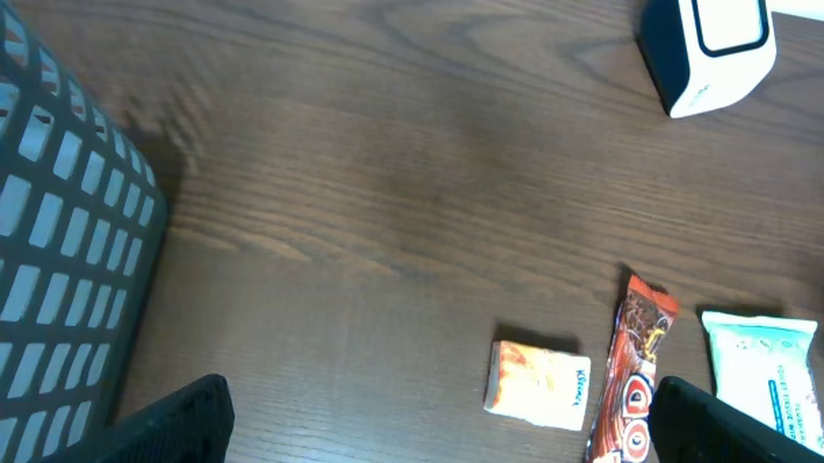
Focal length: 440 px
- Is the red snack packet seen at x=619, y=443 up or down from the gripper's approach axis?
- down
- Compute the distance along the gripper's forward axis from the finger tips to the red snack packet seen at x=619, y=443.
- 16.0cm
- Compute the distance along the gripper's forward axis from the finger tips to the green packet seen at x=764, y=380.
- 19.4cm
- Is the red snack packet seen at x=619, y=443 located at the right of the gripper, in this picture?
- yes
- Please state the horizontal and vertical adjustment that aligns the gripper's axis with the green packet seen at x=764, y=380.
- 26.0cm right; 17.7cm down
